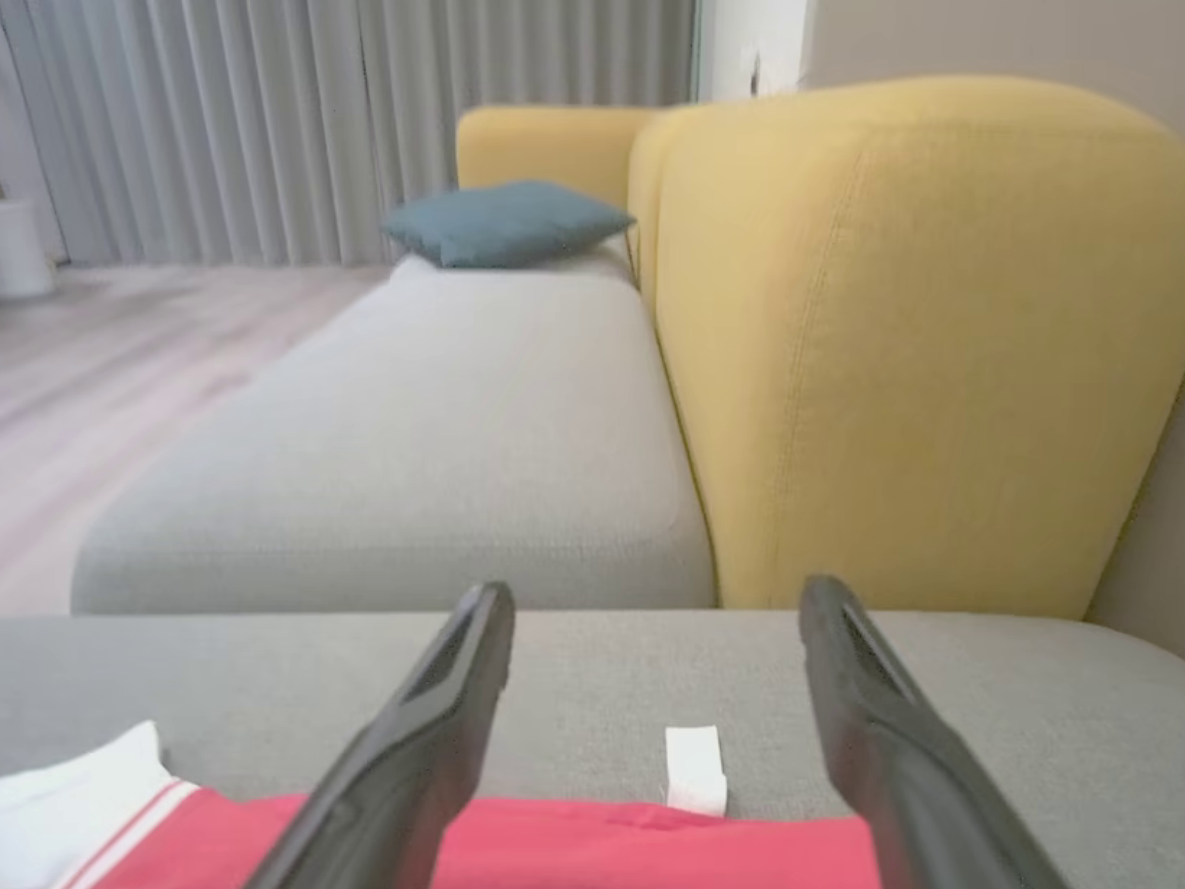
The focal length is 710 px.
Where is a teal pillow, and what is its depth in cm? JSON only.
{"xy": [512, 224], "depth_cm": 156.3}
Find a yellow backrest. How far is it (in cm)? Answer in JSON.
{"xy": [924, 239], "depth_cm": 44.0}
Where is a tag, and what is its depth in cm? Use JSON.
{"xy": [692, 745], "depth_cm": 34.6}
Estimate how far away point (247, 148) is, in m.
3.17
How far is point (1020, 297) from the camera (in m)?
0.45
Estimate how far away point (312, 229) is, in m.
3.37
